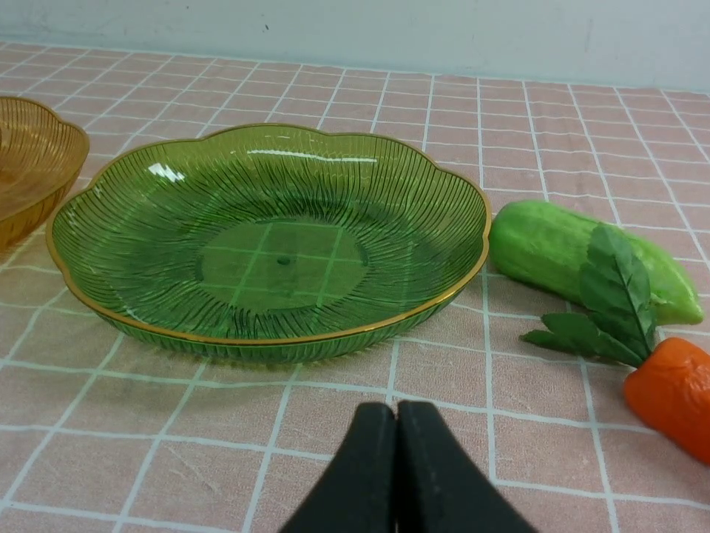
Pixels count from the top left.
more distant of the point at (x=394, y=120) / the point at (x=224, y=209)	The point at (x=394, y=120)
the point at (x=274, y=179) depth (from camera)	482 millimetres
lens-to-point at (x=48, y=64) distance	732 millimetres
